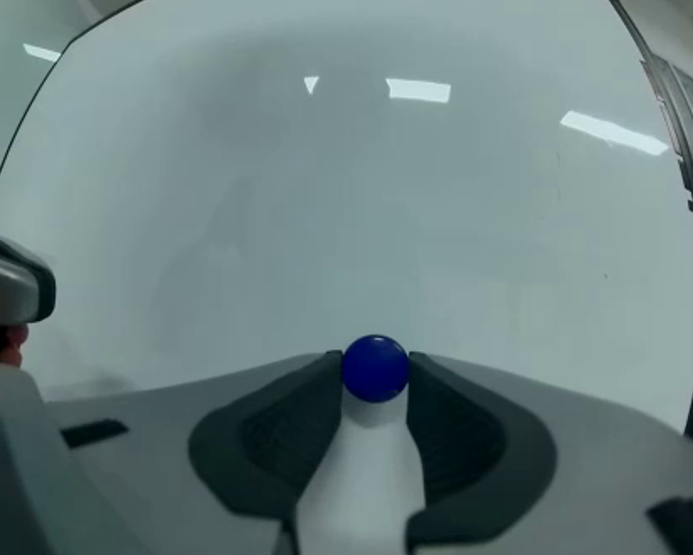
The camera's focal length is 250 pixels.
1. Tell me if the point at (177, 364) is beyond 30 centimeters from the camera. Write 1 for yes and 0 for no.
0
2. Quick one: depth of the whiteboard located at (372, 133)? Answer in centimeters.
13.7
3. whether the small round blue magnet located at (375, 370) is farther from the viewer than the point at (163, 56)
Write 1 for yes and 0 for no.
0
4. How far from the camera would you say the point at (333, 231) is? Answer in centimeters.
13.7
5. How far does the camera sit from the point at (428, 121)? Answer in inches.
5.2
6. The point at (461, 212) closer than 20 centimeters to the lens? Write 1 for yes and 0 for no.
1
